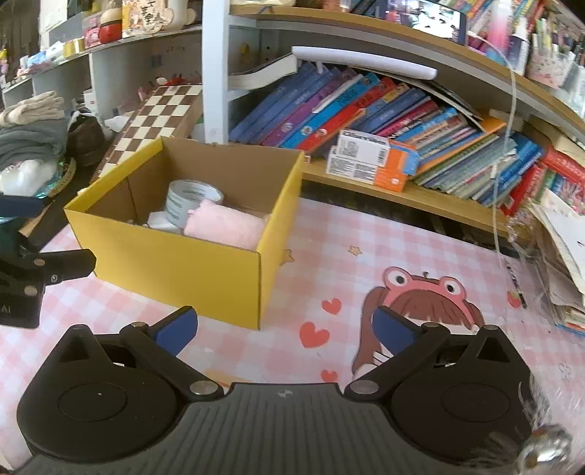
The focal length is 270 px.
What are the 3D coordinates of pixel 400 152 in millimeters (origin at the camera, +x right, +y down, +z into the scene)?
(196, -153, 413)

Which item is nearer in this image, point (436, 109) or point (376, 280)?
point (376, 280)

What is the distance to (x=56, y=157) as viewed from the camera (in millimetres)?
372

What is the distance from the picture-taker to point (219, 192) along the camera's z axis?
40.0 centimetres

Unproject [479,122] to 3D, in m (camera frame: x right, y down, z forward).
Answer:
(0.394, -0.245, 0.405)

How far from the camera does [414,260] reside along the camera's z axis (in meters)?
0.385

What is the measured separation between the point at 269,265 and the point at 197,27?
476 mm

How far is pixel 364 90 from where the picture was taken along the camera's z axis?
413 mm

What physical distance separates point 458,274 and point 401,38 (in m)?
0.404

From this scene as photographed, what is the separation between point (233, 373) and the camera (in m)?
0.244

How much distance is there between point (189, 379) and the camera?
57mm

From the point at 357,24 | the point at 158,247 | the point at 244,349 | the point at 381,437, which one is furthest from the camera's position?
the point at 357,24

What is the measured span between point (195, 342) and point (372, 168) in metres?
0.386

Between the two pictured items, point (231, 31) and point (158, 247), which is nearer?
point (158, 247)

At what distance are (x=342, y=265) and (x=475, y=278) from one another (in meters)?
0.236

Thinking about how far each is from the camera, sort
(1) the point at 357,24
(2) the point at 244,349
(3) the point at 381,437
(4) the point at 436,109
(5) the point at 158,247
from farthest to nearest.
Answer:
(4) the point at 436,109 → (1) the point at 357,24 → (2) the point at 244,349 → (5) the point at 158,247 → (3) the point at 381,437

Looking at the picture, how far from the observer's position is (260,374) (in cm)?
24.6

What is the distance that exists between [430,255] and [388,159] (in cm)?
17.5

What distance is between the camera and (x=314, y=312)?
30.7 centimetres

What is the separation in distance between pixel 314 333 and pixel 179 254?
165 mm

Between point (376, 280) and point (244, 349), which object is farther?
point (376, 280)

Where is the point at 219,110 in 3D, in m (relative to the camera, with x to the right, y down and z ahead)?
(-0.109, -0.228, 0.418)

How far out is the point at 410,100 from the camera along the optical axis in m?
0.398
